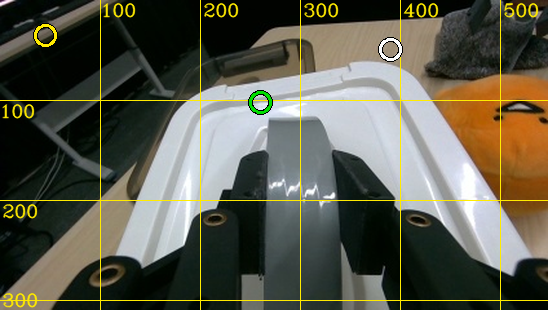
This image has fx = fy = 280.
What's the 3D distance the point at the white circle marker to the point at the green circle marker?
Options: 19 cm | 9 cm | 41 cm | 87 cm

41 cm

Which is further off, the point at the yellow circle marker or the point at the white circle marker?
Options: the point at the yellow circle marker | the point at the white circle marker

the point at the yellow circle marker

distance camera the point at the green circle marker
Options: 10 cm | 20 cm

20 cm

